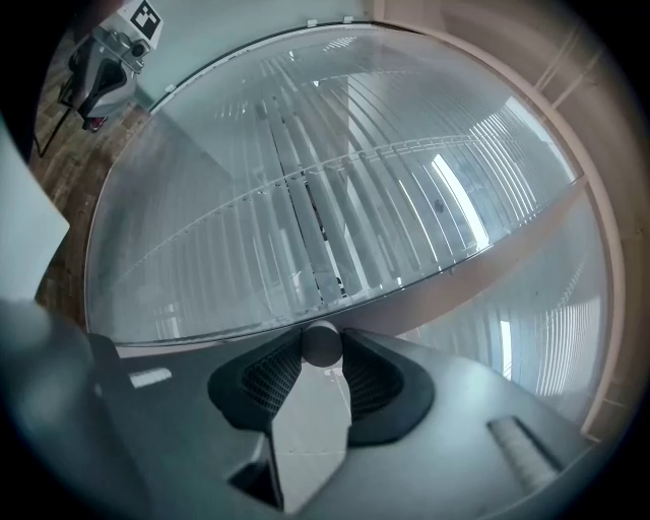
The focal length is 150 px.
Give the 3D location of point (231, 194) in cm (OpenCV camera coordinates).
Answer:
(-12.7, -8.6, 18.4)

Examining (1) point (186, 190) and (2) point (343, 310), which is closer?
(2) point (343, 310)

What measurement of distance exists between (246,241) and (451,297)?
0.214 metres

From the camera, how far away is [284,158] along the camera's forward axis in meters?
0.185

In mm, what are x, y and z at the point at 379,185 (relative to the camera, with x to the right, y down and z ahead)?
(63, -81, 159)

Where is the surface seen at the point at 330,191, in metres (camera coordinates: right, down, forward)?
(0.008, -0.075, 0.165)

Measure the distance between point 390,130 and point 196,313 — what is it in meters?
0.359

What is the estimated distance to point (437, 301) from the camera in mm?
109

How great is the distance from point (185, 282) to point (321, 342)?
0.651 ft

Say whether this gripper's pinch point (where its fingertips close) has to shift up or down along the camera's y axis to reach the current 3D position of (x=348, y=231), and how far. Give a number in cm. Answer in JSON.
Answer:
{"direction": "up", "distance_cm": 8.0}

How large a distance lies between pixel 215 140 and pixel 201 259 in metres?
0.241

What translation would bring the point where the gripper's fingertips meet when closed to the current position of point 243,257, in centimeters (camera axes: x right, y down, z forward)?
(-8.3, -5.3, 5.4)

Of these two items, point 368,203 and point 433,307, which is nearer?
point 433,307

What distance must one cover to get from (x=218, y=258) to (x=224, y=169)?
0.470 ft

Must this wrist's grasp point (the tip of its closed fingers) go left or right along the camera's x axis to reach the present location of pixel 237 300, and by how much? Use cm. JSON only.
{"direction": "left", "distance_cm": 8.7}

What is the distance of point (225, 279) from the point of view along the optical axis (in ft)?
0.517

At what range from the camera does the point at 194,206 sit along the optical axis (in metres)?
0.190

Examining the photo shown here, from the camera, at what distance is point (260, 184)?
0.180m

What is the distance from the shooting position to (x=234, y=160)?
19.6 cm

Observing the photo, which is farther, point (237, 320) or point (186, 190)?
point (186, 190)

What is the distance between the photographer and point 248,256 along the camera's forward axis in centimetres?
16.0

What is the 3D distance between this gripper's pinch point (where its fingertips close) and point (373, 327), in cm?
4.7

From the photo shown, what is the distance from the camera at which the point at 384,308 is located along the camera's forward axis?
115mm

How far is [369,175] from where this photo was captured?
0.163 meters

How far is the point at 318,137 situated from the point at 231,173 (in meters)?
0.138
